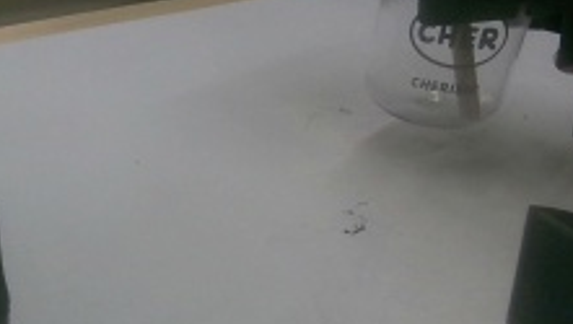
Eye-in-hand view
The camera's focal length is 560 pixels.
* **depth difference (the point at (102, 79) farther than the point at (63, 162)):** 4 inches
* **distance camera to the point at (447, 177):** 13 inches
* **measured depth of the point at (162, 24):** 19 inches
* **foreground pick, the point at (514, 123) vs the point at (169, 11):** the point at (514, 123)
